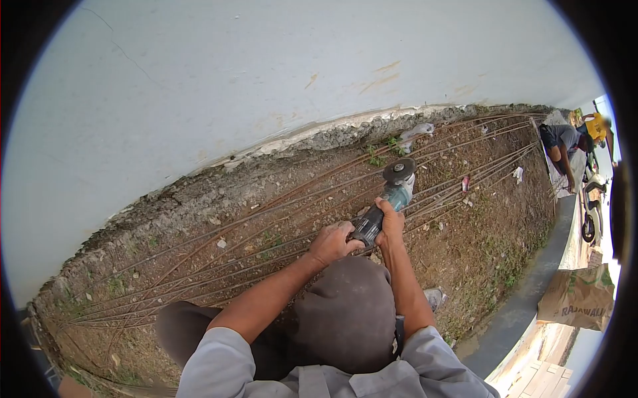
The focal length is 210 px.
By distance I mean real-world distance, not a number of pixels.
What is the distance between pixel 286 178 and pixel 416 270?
58.5 centimetres

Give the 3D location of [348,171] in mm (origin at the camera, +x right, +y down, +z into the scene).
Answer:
(118, -136, 681)

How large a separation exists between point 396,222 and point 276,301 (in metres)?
0.319

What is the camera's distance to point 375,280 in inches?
11.56

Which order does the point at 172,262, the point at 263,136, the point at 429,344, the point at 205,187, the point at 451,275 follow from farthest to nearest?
1. the point at 451,275
2. the point at 172,262
3. the point at 205,187
4. the point at 263,136
5. the point at 429,344

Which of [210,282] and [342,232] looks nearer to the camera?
[342,232]

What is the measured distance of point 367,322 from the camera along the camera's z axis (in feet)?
0.897

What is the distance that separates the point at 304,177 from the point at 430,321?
557 mm

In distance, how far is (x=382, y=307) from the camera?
0.284 metres

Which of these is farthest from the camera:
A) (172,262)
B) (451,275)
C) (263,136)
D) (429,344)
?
(451,275)

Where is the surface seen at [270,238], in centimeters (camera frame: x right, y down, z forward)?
(-14.0, 8.8, 65.6)

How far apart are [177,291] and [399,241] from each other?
0.769 m

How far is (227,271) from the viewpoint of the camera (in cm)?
63.6

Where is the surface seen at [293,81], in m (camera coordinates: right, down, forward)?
(-0.031, -0.196, 0.263)

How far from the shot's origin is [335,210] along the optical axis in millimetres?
679

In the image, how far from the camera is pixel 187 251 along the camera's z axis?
2.075 ft

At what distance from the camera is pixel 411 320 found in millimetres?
348

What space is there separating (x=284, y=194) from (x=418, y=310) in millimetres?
515

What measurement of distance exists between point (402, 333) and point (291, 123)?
0.501 meters

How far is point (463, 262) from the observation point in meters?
0.702

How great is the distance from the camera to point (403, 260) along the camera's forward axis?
1.397 feet

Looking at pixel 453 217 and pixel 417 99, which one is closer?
pixel 417 99
